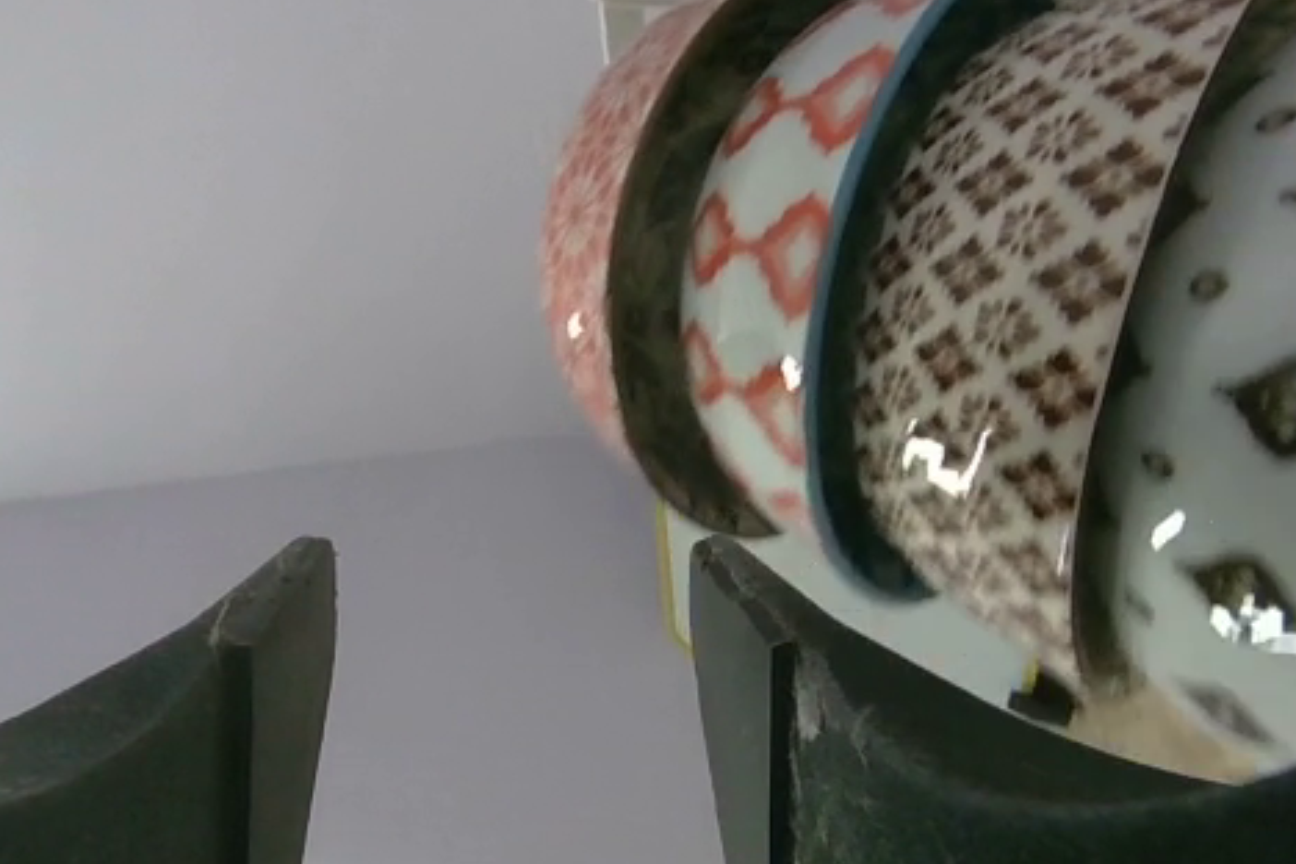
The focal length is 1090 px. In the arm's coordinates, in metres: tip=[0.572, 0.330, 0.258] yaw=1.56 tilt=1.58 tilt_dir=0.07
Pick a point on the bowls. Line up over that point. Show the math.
Bowls: pixel (1001, 297)
Spot straight below the gripper: (996, 524)
Error right in the picture ≈ -0.022 m
Error up in the picture ≈ -0.019 m (measured parallel to the ground, though from here the point appears above the landing spot)
Picture right, in the arm's axes = (cos(yaw), sin(yaw)) = (cos(1.56), sin(1.56)) = (0.011, 1.000)
Picture up, in the arm's axes = (-sin(yaw), cos(yaw)) = (-1.000, 0.011)
Move = error right × picture right + error up × picture up = -0.022 × (0.011, 1.000) + (-0.019) × (-1.000, 0.011) = (0.019, -0.022) m
Goal = tip + move = (0.572, 0.330) + (0.019, -0.022) = (0.591, 0.308) m
Distance to move = √(0.019² + (-0.022)²) = 0.029 m
Lined up to begin with (within 0.02 m)? 0.029 ≥ 0.02, so no
